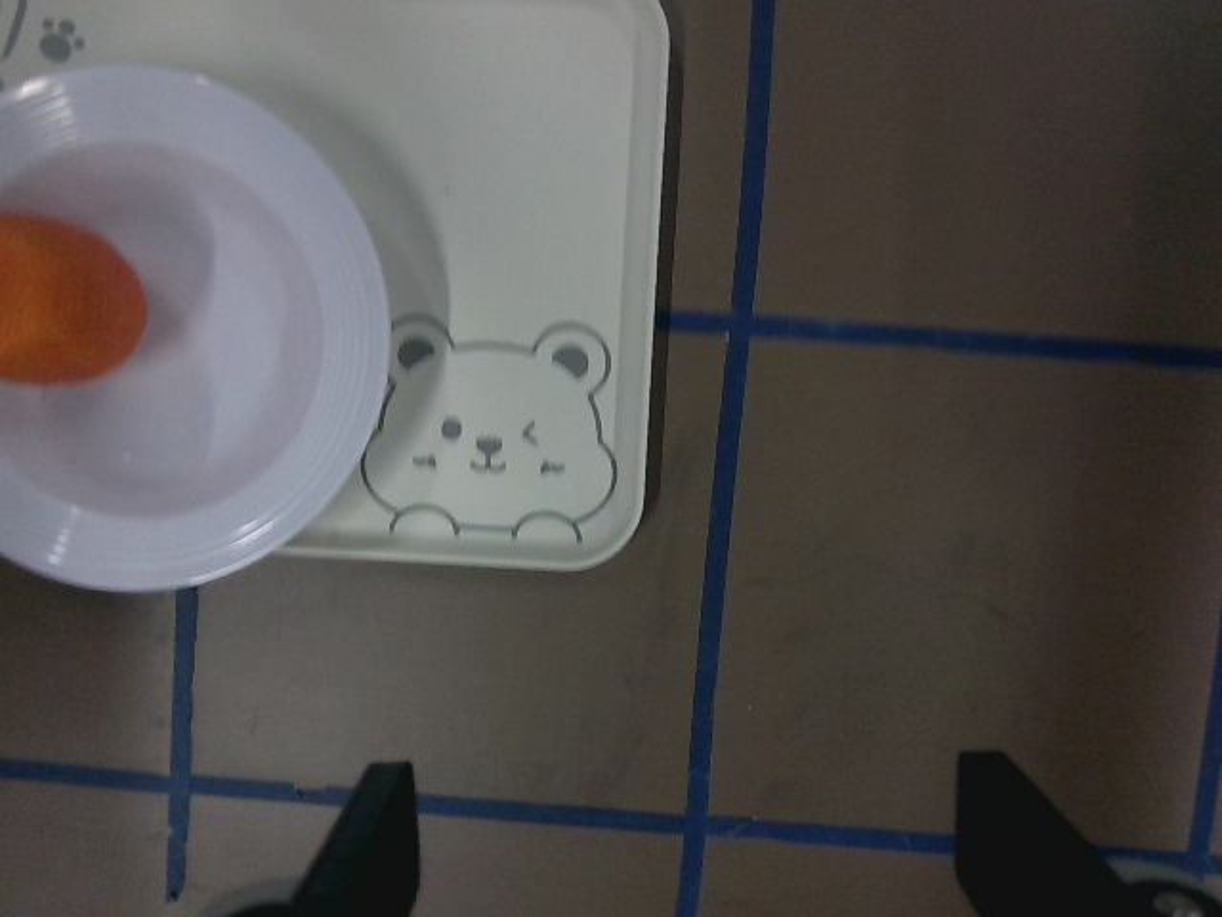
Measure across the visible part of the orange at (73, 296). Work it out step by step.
Real size: about 6.3 cm
Opposite edges: (73, 226), (73, 381)
Size in pixels = 381 - 226 = 155 px
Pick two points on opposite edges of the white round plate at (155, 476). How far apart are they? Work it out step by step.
Real size: about 21.4 cm
Opposite edges: (194, 75), (194, 583)
Size in pixels = 583 - 75 = 508 px
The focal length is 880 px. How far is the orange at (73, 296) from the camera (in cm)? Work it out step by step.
Distance = focal length * real size / size in pixels = 880 * 6.3 / 155 = 35.8 cm
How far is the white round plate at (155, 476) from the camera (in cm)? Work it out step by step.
Distance = focal length * real size / size in pixels = 880 * 21.4 / 508 = 37.1 cm
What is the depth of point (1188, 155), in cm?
38.6
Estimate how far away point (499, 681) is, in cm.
41.1
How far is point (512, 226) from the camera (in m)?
0.393
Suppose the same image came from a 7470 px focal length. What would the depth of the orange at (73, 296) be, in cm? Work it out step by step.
Distance = focal length * real size / size in pixels = 7470 * 6.3 / 155 = 303.6 cm
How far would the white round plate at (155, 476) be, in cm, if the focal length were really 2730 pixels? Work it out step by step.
Distance = focal length * real size / size in pixels = 2730 * 21.4 / 508 = 115.0 cm
